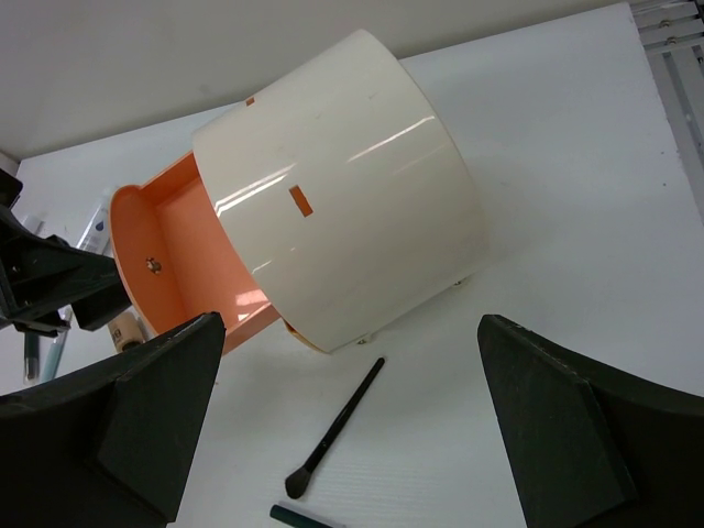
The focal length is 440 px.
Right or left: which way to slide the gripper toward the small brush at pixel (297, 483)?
Left.
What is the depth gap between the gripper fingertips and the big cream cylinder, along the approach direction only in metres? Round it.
0.15 metres.
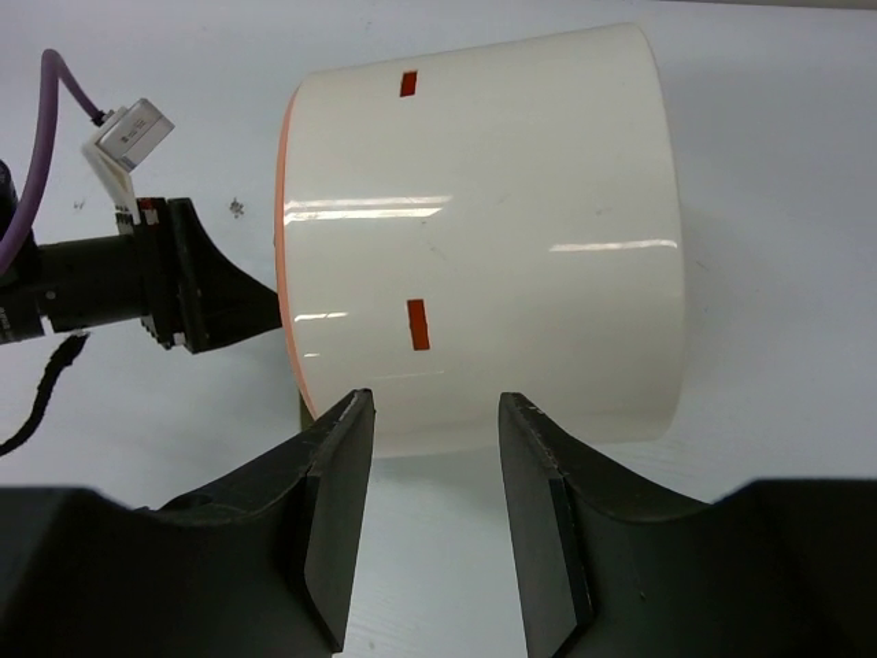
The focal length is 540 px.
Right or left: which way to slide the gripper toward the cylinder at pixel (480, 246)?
Right.
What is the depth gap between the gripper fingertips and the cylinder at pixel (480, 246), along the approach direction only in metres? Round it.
0.09 metres.
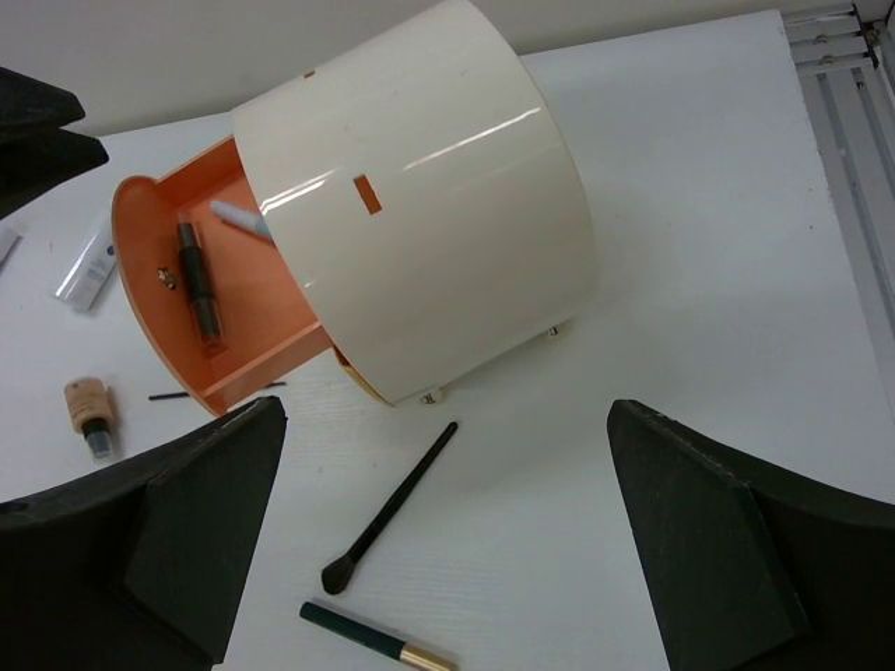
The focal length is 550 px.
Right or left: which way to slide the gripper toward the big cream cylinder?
Left.
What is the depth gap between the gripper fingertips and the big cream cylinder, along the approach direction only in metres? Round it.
0.18 metres.
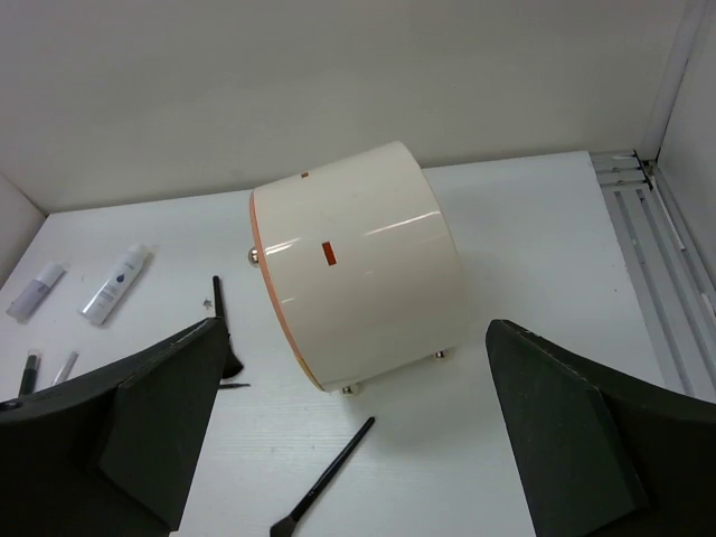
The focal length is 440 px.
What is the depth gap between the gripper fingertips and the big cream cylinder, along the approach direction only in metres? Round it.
0.17 metres.
